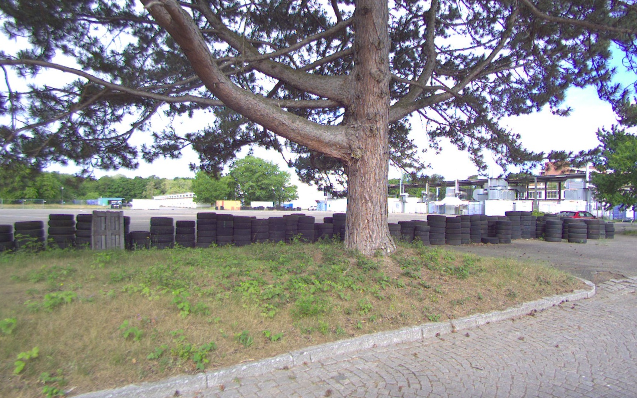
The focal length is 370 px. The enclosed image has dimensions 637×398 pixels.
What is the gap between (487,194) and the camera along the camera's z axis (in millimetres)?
68118

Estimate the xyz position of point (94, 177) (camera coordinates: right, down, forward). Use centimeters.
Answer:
(-526, -49, 845)

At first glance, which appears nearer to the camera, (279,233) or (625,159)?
(279,233)

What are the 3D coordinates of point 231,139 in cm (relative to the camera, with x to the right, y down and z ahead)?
(-295, -193, 1242)

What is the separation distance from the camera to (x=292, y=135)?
7483 mm

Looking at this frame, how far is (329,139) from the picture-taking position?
7707mm

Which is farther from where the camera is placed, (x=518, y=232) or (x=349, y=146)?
(x=518, y=232)

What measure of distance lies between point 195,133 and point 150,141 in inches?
54.4

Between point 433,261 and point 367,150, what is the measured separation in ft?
8.12

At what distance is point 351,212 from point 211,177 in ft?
21.7

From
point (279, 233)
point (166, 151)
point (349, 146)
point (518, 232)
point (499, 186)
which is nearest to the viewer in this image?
point (349, 146)

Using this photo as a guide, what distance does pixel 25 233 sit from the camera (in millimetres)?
8681

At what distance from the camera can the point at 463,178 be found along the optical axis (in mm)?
79192

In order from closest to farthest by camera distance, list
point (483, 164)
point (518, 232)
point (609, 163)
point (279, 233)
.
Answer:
1. point (483, 164)
2. point (279, 233)
3. point (518, 232)
4. point (609, 163)

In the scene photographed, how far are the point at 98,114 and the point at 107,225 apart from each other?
10.2 ft

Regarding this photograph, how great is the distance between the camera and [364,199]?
7.63 m

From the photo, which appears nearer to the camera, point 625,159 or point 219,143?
point 219,143

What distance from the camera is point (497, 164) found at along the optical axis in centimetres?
1163

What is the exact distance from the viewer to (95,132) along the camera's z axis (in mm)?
8558

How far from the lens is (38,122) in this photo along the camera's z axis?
22.6 ft

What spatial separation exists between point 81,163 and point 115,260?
241 centimetres

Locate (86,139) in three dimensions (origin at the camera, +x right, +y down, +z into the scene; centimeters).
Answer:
(-557, -136, 864)

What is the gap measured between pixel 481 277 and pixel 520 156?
6654 mm
